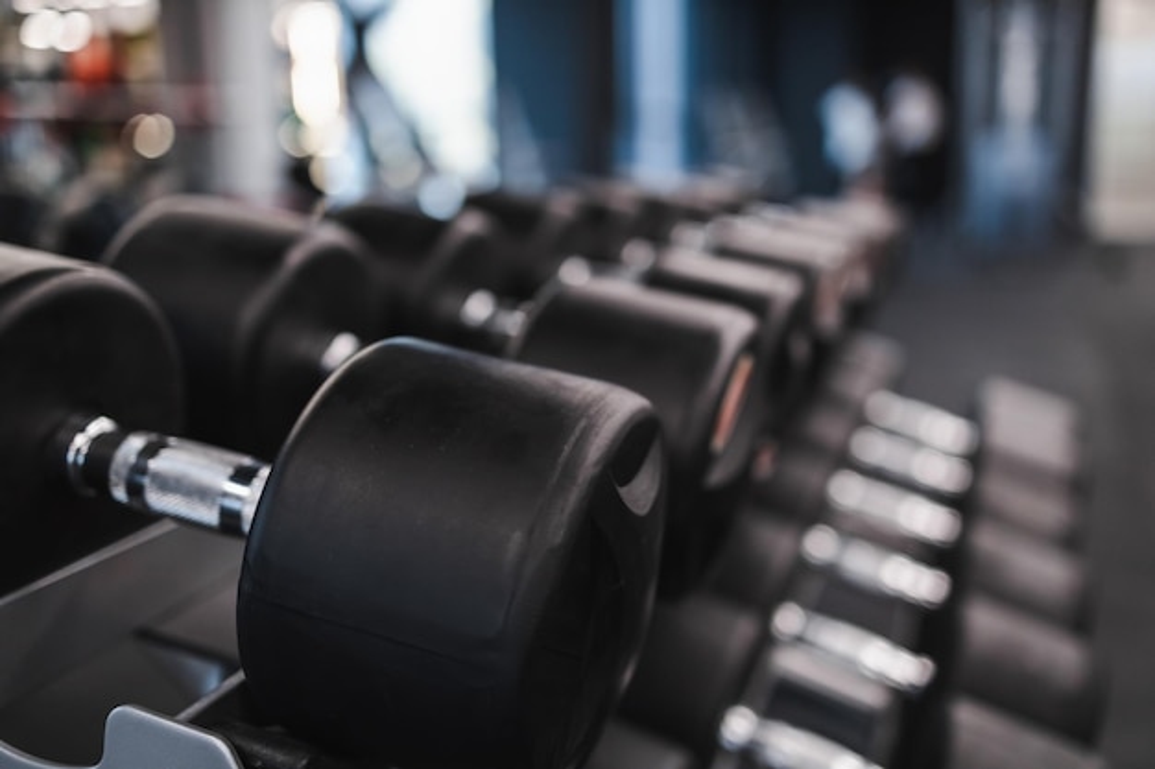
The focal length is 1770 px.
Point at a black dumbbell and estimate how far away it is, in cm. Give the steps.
Location: (556, 338)
Endpoints: (119, 238), (755, 421)
Span in pixels = sqrt((755 - 119)^2 + (421 - 238)^2) = 662 px
Real span: about 34.0 cm
Distance from the camera = focal length * real span / span in pixels = 1770 * 34.0 / 662 = 90.9 cm
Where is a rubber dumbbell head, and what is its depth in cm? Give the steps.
Location: (250, 308)
Endpoints: (168, 198), (312, 390)
Span in pixels = sqrt((312 - 168)^2 + (390 - 198)^2) = 240 px
Real span: about 12.7 cm
Distance from the camera = focal length * real span / span in pixels = 1770 * 12.7 / 240 = 93.7 cm
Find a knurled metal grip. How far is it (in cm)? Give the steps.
Location: (166, 474)
Endpoints: (67, 449), (259, 500)
Span in pixels = sqrt((259 - 67)^2 + (500 - 449)^2) = 199 px
Real span: about 8.8 cm
Distance from the camera = focal length * real span / span in pixels = 1770 * 8.8 / 199 = 78.3 cm
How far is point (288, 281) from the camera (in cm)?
92.9
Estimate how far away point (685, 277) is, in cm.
110.1
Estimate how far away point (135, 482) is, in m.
0.79
